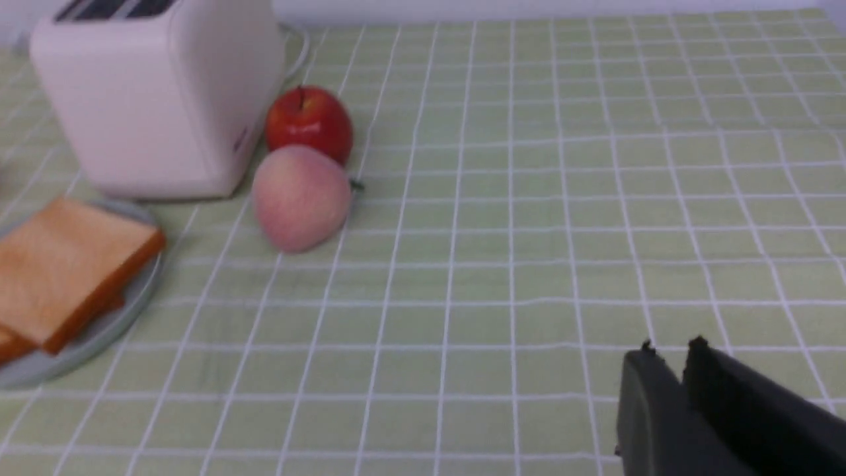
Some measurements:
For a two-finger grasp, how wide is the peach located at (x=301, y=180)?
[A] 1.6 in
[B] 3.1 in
[B]
